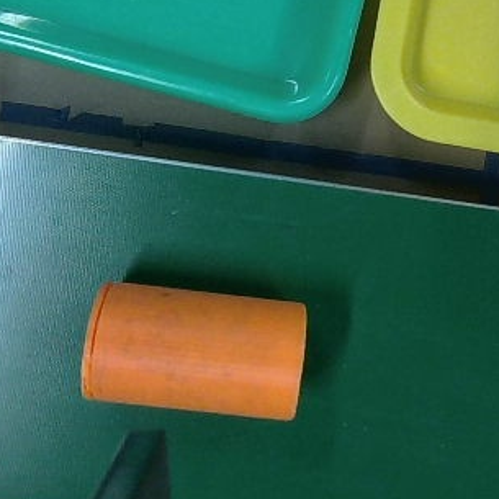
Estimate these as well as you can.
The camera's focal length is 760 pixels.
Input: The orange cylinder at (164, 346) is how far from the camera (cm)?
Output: I'd estimate 28 cm.
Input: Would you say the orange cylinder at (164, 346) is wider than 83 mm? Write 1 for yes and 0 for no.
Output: 0
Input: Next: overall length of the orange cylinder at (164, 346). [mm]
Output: I'd put the orange cylinder at (164, 346) at 80 mm.
